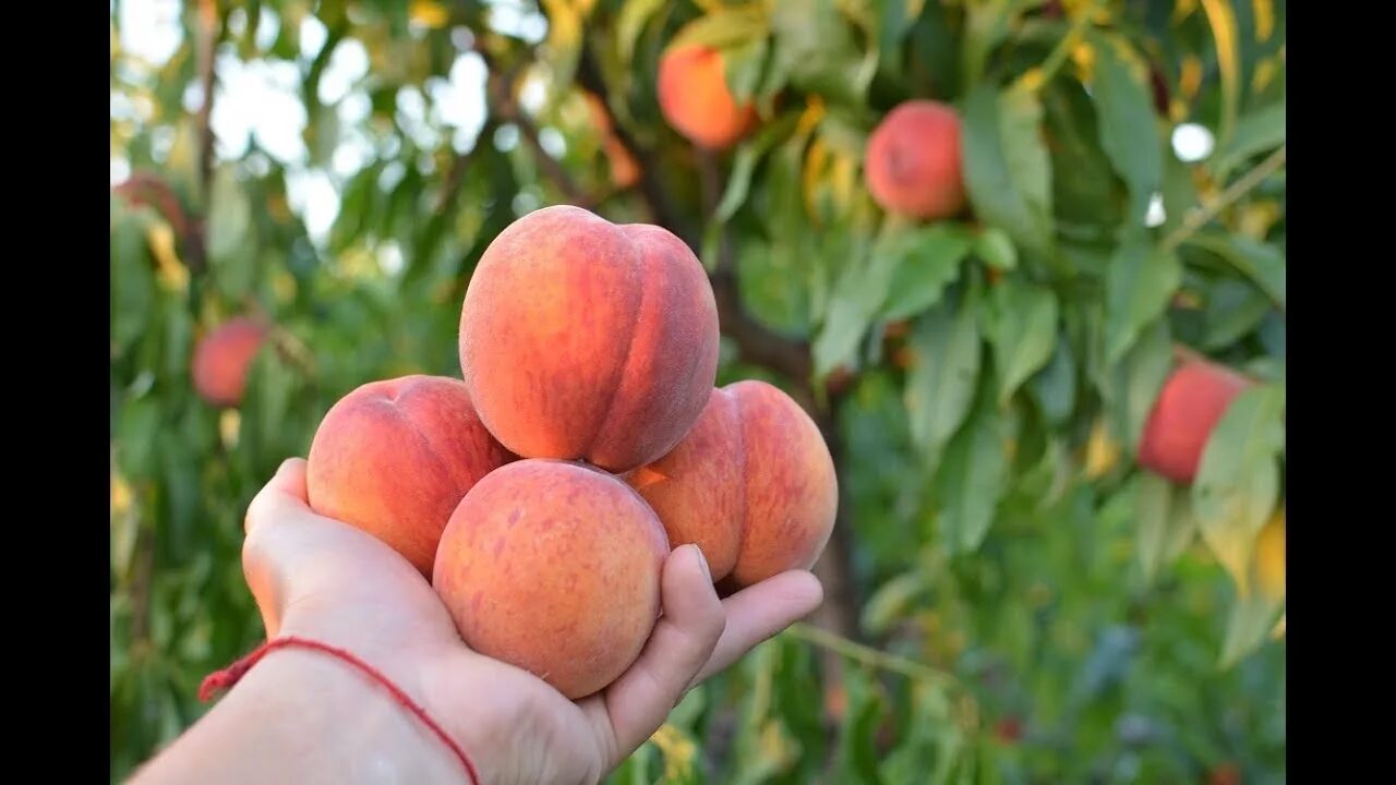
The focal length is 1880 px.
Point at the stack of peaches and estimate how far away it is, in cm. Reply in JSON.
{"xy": [576, 453], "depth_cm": 56.5}
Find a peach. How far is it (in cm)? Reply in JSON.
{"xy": [588, 339], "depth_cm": 54.7}
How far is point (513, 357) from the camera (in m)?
0.548
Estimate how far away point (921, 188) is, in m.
0.834
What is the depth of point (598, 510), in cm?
53.2
